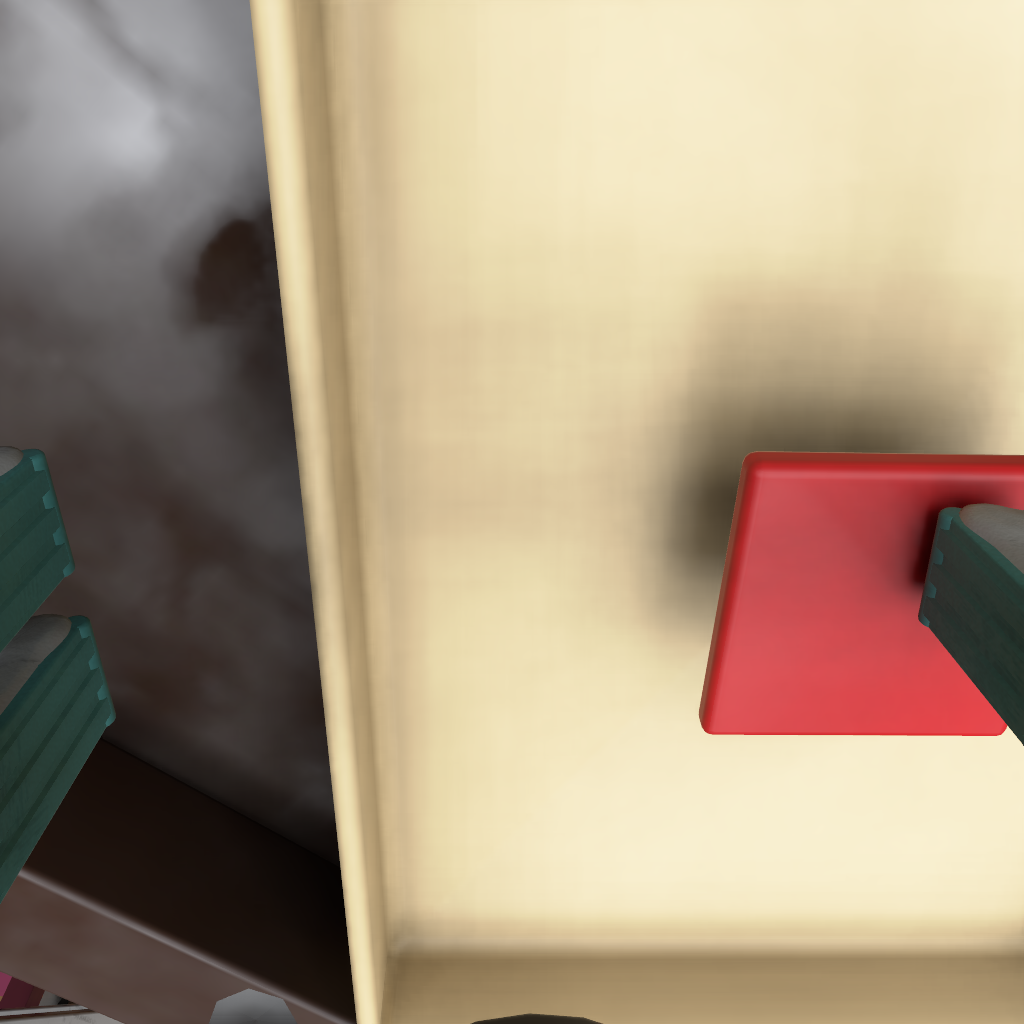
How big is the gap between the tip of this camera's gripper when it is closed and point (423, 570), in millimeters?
42

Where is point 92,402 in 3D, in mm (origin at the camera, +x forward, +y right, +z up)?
(177, -80, 21)

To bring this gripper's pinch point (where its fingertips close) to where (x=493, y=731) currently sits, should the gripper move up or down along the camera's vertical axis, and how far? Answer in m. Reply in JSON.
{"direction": "down", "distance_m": 0.036}

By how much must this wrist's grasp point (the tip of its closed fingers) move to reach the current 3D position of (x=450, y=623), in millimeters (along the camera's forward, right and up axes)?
(45, -11, -12)

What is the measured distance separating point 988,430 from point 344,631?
0.374ft

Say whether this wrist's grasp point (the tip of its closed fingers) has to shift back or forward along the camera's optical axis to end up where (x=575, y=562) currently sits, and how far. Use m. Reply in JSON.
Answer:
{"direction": "forward", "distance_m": 0.038}

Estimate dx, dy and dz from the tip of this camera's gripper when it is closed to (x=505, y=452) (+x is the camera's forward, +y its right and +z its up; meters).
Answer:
(0.026, 0.000, 0.019)

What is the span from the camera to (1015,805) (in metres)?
0.207

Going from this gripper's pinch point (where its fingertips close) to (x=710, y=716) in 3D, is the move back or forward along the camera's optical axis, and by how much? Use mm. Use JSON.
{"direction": "forward", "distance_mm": 20}

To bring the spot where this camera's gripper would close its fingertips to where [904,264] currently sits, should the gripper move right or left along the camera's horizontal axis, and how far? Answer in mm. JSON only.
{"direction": "right", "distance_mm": 61}

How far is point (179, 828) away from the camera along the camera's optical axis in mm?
219

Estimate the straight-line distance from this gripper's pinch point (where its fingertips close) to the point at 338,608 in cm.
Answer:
3.1

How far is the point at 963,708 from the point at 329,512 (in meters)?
0.107

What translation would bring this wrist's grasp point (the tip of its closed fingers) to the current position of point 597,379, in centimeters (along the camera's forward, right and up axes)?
(2.0, 1.5, 3.1)

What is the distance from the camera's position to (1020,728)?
110 millimetres

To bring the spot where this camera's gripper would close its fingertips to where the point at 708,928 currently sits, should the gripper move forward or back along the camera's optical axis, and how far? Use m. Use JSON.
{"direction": "forward", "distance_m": 0.096}

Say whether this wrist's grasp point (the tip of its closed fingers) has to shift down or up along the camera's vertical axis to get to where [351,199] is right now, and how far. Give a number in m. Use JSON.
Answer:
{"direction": "up", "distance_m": 0.055}

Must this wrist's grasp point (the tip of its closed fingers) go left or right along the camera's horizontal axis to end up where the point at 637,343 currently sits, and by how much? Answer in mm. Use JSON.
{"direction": "right", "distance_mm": 21}

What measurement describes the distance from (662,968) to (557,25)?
20.6 cm

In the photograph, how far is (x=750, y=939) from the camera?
0.230 m
